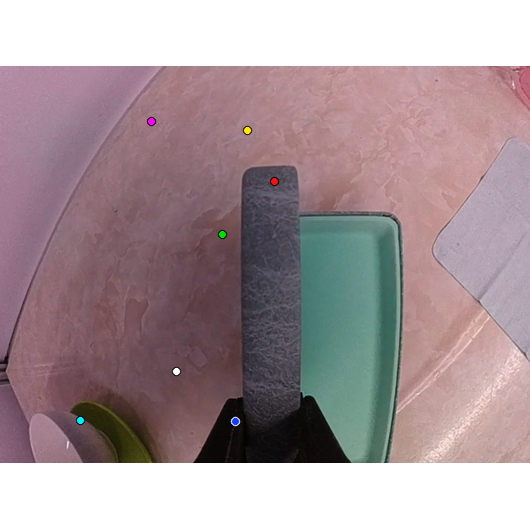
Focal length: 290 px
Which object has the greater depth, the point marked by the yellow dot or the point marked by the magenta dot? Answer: I think the point marked by the magenta dot.
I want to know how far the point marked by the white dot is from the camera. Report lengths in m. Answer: I'd estimate 0.232 meters.
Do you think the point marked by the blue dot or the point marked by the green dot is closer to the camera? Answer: The point marked by the blue dot is the nearer one.
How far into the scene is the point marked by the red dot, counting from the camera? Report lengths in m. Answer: I'd say 0.084 meters.
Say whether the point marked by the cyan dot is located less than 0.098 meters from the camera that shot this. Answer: No
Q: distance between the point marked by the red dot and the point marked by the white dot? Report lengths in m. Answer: About 0.203 meters apart.
